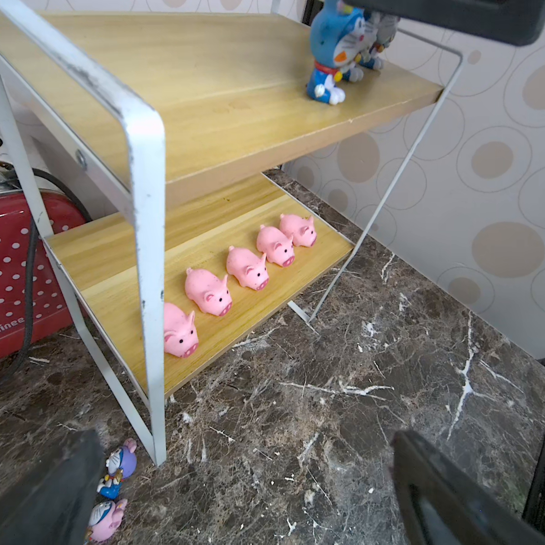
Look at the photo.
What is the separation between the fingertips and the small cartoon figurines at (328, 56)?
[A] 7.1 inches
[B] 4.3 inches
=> [A]
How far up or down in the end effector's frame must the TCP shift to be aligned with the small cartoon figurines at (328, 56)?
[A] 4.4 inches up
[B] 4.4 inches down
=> [A]
